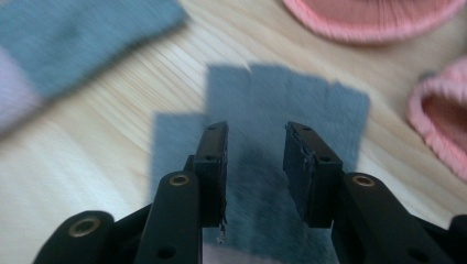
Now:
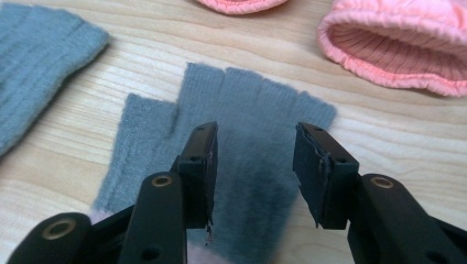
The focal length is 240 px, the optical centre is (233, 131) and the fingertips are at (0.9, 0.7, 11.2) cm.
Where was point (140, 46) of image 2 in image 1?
[210, 35]
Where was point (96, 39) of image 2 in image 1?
[170, 12]
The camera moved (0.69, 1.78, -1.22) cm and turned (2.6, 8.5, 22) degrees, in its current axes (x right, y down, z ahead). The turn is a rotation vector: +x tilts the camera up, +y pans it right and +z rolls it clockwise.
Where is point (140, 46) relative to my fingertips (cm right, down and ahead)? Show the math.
Same point in image 1: (210, 35)
Lens distortion: small
Corrected for the turn = (210, 35) rotated by (-2.6, -8.5, -22) degrees = (141, 67)
Parallax in y = 67 - 46 = 21 px
Pixels from centre = 67 - 131 = -64 px
Depth = (focal length · move down - pixels from centre · move ahead) / parallax = (240 · 1.78 - (-64) · (-1.22)) / 21 = (427.2 - 78.08) / 21 = 349.12 / 21 = 16.6 cm
Right of the camera = (x - centre x) · depth / focal length = (140 - 233) · 16.6 / 240 = -6.4 cm
Down from the camera = (y - centre y) · depth / focal length = (46 - 131) · 16.6 / 240 = -5.9 cm
From the fingertips = (right, down, depth) - fingertips = (-6.4, -5.9, 16.6) - (0.9, 0.7, 11.2) = (-7.3, -6.6, 5.4) cm
Between the fingers? no
